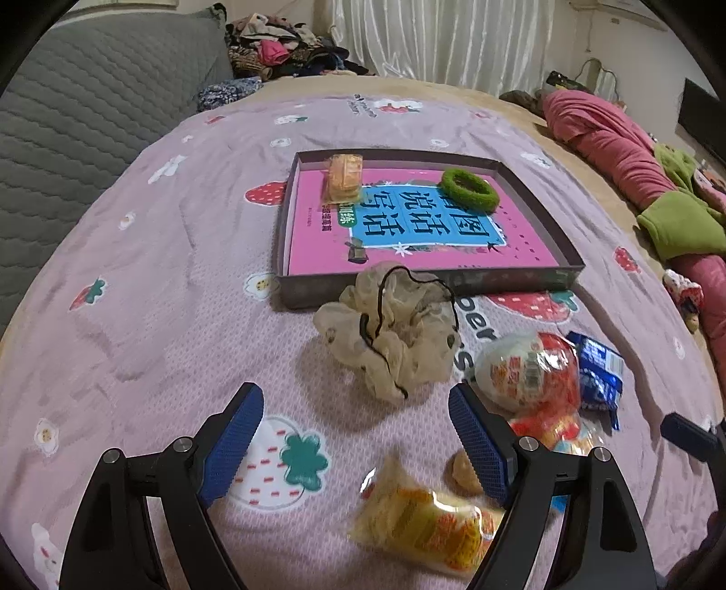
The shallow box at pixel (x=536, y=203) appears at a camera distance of 29cm.
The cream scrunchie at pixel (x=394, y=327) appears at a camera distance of 17cm.
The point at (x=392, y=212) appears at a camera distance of 29cm.
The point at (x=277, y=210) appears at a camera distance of 29cm.
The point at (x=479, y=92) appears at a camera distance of 109cm.
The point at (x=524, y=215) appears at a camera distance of 31cm.
